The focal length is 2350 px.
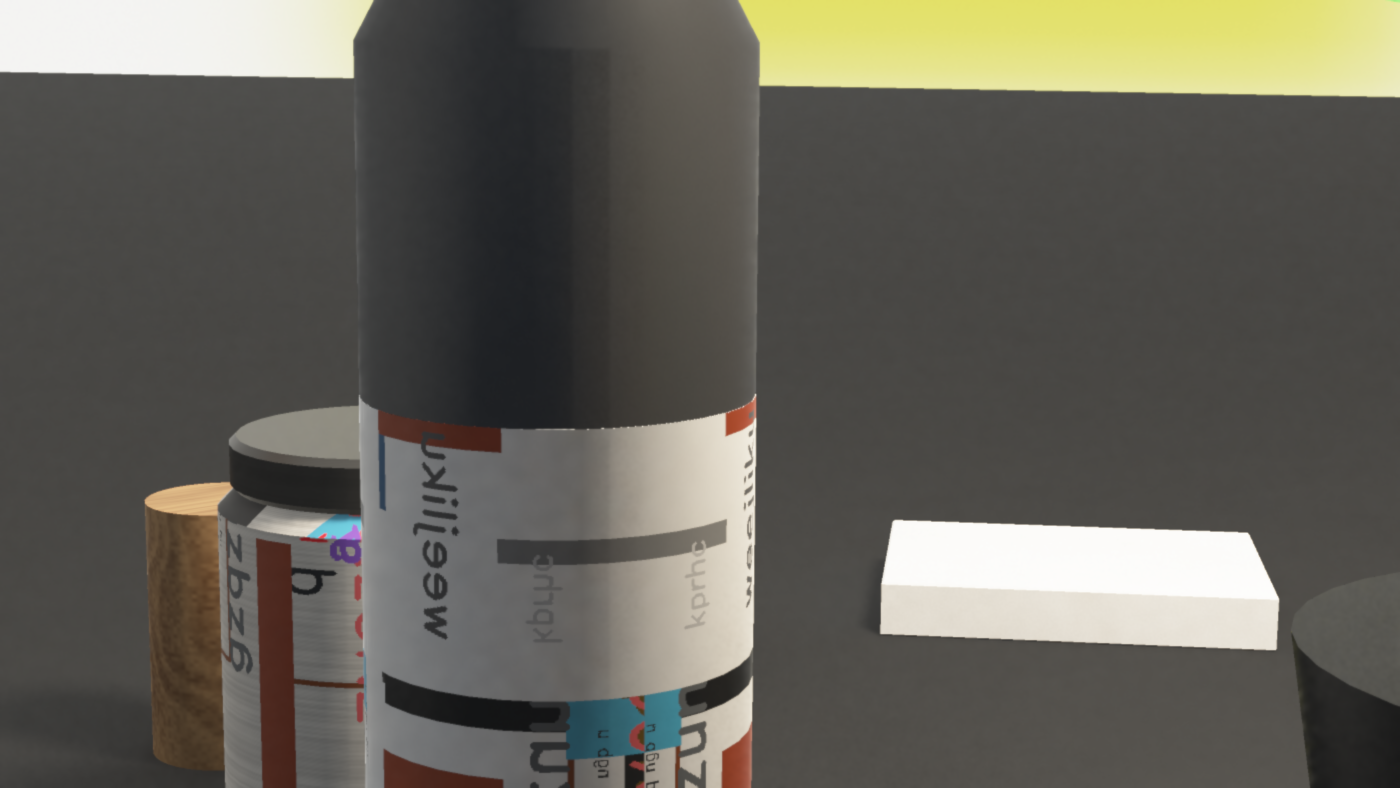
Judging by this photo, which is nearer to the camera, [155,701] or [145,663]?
[155,701]

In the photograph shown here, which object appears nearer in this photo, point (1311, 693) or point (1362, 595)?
point (1311, 693)

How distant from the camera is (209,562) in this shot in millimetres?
724

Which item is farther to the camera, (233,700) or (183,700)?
(183,700)

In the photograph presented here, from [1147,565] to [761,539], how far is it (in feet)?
0.635

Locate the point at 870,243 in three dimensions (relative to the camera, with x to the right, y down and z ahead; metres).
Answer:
(0.159, -0.140, 2.189)

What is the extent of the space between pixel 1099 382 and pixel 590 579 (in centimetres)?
100.2

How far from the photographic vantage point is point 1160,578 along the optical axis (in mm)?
897

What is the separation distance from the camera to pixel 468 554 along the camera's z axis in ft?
1.603

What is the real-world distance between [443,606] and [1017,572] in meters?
0.448

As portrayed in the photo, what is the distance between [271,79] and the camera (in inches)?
209.87

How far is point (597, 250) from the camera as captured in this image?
476 millimetres

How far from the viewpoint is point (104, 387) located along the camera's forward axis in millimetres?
1405

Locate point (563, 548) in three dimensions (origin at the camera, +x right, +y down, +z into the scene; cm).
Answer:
(-2.8, 3.2, 48.5)

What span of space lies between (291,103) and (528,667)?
4010mm

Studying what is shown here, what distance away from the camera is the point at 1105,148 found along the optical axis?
3419 millimetres

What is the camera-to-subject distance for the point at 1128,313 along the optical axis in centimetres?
175.0
